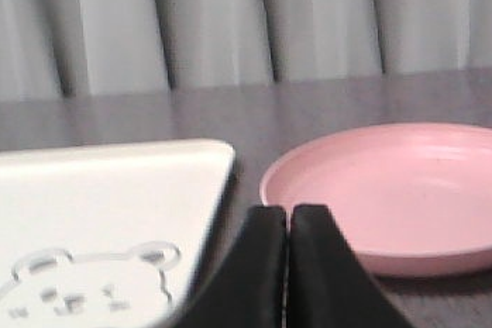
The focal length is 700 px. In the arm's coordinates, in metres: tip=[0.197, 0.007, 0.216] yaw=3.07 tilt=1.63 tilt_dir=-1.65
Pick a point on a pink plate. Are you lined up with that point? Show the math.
Pink plate: pixel (420, 190)
Going straight down, the gripper lands: below the image
Gap right in the image ≈ 0.080 m
Gap up in the image ≈ 0.334 m
Image right, in the arm's axes = (cos(yaw), sin(yaw)) = (cos(3.07), sin(3.07)) = (-0.997, 0.072)
Image up, in the arm's axes = (-sin(yaw), cos(yaw)) = (-0.072, -0.997)
Move = gap right × image right + gap up × image up = 0.080 × (-0.997, 0.072) + 0.334 × (-0.072, -0.997) = (-0.104, -0.327) m
Goal = tip + move = (0.197, 0.007) + (-0.104, -0.327) = (0.093, -0.320) m
Length of the move = √((-0.104)² + (-0.327)²) = 0.343 m
Lined up (within 0.02 m)? 0.343 ≥ 0.02, so no
